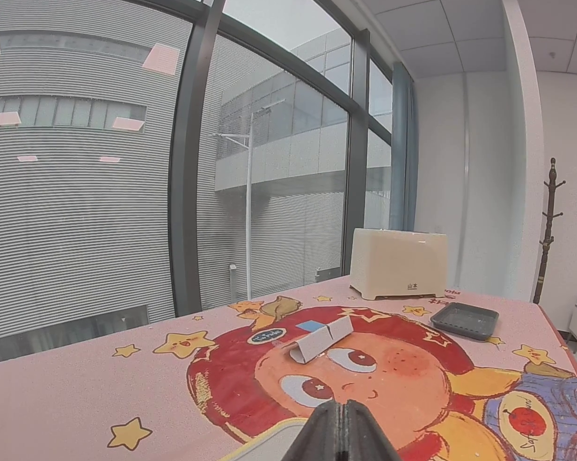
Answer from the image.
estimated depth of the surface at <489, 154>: 6.6 feet.
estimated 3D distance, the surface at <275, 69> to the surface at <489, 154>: 7.2 feet.
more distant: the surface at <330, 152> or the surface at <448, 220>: The surface at <448, 220>.
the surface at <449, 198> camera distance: 7.7 feet.
